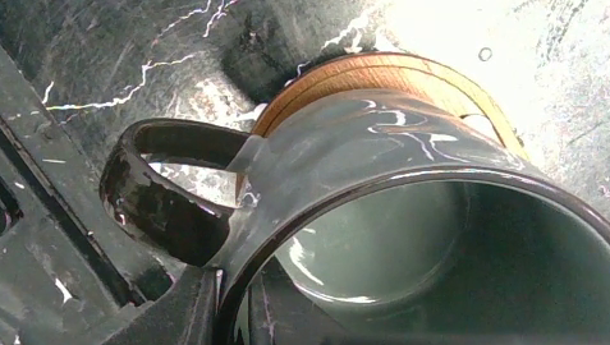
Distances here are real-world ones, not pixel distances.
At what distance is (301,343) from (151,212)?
52 millimetres

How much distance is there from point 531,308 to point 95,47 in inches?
6.91

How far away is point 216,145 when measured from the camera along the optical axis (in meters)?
0.155

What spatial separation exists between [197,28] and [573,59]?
0.140m

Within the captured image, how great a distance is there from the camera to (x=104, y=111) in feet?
0.718

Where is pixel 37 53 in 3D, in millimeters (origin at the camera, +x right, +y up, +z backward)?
(-107, 48, -211)

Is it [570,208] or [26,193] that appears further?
[26,193]

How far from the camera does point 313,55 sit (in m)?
0.214

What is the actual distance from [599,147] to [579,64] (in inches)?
1.33

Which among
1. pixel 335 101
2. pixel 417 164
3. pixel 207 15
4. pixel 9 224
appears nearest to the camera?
pixel 417 164

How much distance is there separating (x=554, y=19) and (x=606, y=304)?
0.393ft

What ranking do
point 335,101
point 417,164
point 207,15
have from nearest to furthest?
1. point 417,164
2. point 335,101
3. point 207,15

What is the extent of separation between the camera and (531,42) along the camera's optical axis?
0.704 ft

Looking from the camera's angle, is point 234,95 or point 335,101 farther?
point 234,95

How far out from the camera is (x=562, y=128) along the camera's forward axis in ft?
0.735

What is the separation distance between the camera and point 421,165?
0.345 feet

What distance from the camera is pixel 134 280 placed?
0.246 metres

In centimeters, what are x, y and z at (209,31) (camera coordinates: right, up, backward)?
(-3.7, 5.4, -21.1)

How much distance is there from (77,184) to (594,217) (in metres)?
0.195

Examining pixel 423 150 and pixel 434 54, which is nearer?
pixel 423 150

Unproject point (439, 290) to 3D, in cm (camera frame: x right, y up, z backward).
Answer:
(4.0, -3.6, -17.4)

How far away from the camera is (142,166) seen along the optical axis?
118mm

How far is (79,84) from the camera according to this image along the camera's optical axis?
215 millimetres
